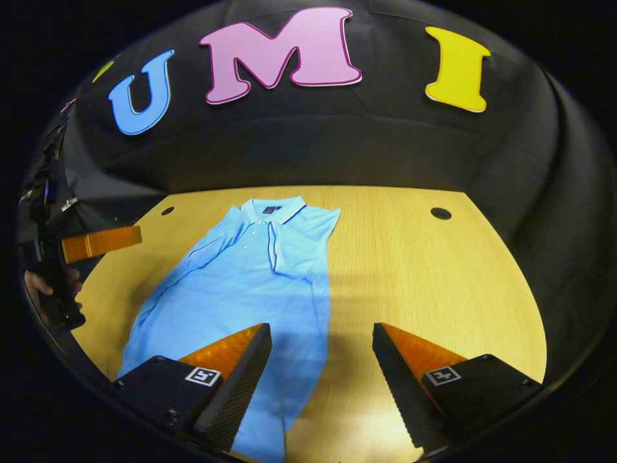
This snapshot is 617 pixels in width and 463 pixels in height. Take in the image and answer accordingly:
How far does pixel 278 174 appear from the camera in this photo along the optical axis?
22.70 inches

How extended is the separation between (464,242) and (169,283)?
0.595 m

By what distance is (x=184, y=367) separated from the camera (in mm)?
63

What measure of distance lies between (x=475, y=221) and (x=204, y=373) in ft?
1.914

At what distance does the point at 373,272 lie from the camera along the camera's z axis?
0.314 m

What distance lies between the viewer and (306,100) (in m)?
0.367

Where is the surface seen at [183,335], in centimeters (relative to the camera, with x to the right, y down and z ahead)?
(-19.0, 17.3, 22.8)

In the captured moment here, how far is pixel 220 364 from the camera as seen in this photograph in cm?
7.8

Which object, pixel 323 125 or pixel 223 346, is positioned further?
pixel 323 125

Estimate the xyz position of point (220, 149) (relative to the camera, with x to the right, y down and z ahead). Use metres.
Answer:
(-0.248, -0.260, 0.499)

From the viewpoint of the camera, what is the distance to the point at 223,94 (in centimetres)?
34.6

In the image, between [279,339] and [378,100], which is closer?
[279,339]

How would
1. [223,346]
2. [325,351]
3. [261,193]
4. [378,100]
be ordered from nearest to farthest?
1. [223,346]
2. [325,351]
3. [378,100]
4. [261,193]

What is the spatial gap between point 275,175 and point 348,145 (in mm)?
232

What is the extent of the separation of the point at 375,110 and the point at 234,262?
0.466m

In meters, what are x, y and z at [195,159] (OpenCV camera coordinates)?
(-0.349, -0.252, 0.530)

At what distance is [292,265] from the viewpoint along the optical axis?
0.328 metres

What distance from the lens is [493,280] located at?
0.249 meters

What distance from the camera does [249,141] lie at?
0.474 metres

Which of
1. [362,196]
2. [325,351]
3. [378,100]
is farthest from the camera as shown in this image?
[362,196]

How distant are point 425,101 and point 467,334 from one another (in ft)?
1.687

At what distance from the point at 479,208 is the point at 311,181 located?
571 millimetres

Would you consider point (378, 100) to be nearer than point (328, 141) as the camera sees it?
Yes
